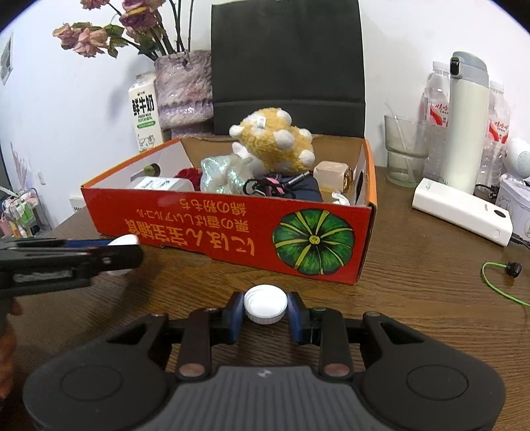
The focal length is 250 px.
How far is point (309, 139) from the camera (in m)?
0.28
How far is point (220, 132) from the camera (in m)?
0.40
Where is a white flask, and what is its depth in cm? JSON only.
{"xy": [462, 174], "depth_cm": 26.4}
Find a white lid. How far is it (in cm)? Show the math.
Pixel: (265, 301)
Edge pixels: (265, 284), (265, 324)
Span in pixels = 324 − 284 = 40 px
Real span ≈ 2.5 cm
Distance from the camera = focal length × real span / span in pixels = 250 × 2.5 / 40 = 15.6 cm
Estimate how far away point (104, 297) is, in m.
0.19
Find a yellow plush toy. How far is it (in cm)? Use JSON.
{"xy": [280, 147], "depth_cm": 23.2}
